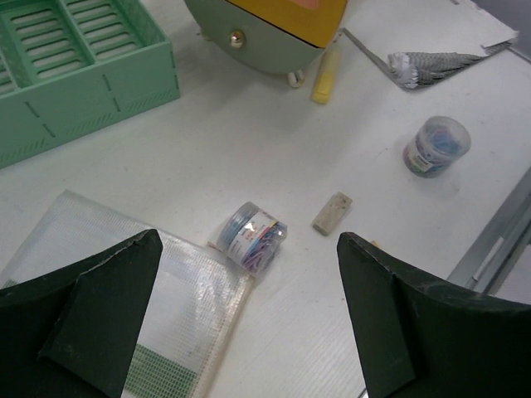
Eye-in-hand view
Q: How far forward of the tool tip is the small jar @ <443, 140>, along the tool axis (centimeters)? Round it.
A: Approximately 22 centimeters.
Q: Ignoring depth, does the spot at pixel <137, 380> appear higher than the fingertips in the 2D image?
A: No.
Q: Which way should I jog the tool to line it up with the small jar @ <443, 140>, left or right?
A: Right, I think.
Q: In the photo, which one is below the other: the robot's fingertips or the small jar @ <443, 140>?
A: The robot's fingertips appear below the small jar @ <443, 140> in the photo.
